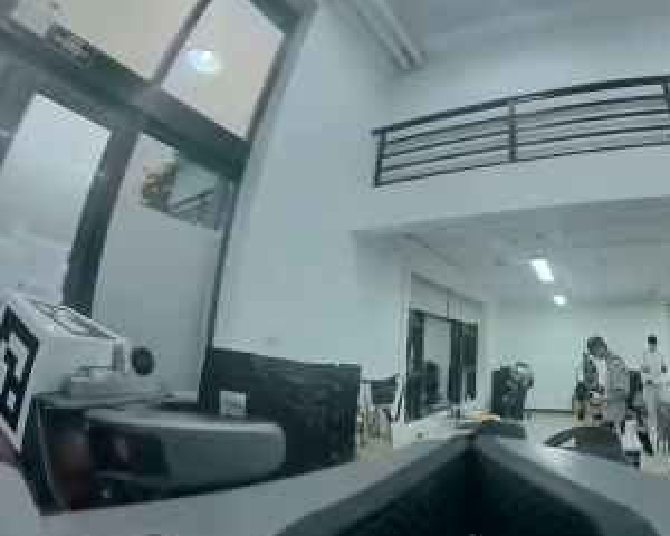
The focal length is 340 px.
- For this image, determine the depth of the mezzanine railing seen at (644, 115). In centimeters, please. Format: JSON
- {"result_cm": 213.4}
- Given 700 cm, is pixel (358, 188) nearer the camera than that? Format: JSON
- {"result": true}
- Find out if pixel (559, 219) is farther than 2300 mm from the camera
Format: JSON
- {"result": true}
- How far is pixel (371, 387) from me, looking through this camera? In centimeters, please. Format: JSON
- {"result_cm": 284.3}
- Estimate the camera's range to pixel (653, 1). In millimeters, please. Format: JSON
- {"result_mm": 2154}
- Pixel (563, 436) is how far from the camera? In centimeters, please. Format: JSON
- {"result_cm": 190.2}
